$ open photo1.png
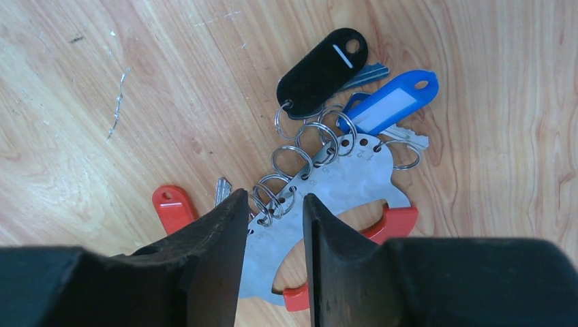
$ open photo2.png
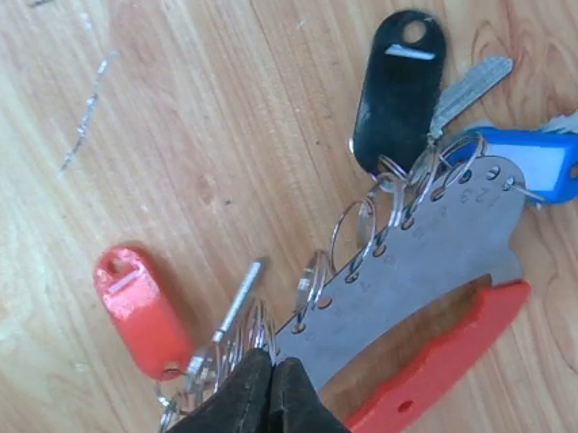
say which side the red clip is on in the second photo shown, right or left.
left

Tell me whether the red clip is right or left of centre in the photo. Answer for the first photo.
right

